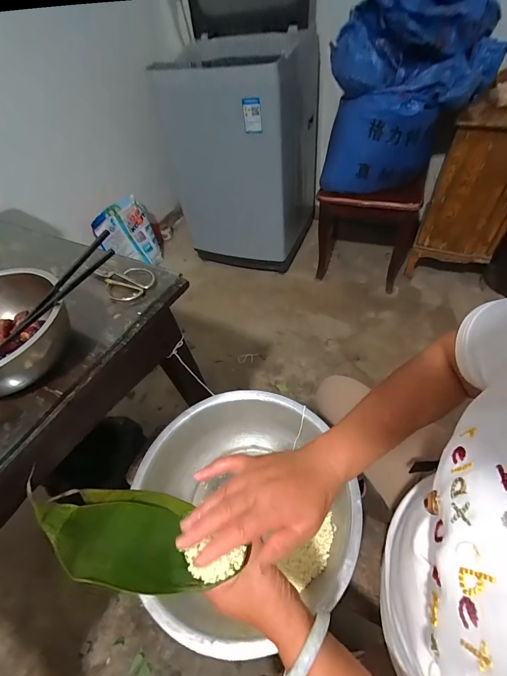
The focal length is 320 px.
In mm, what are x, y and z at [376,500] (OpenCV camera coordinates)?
(226, 298, 585)

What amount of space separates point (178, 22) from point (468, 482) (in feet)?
8.09

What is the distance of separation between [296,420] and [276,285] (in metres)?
1.00

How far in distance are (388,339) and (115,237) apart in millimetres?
1496

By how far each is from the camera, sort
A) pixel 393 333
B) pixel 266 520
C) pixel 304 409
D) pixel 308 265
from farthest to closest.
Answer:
pixel 308 265 → pixel 393 333 → pixel 304 409 → pixel 266 520

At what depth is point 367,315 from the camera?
149.2cm

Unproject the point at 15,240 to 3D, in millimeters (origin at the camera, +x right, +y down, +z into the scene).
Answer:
(-488, -199, 651)

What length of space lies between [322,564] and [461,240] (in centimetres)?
128.1

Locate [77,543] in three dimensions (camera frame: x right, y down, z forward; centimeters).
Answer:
(-15.6, 18.2, 28.2)

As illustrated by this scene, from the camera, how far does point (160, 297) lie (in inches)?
20.11

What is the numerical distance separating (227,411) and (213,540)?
32.4 centimetres

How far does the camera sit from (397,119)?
1.02 m

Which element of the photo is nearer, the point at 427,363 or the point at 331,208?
the point at 427,363

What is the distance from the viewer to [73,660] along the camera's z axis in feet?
2.68

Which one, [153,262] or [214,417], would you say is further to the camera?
[153,262]

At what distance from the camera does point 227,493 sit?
0.32 metres

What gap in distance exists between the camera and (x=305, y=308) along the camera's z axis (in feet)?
4.89

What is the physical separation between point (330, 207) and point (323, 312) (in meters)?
0.46

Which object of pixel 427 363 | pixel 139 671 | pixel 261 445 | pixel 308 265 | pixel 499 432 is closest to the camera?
pixel 499 432

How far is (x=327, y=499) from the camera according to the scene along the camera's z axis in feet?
1.07

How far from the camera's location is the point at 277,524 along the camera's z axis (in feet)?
0.98

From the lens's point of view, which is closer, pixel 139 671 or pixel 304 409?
pixel 304 409

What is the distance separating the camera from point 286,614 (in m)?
0.31
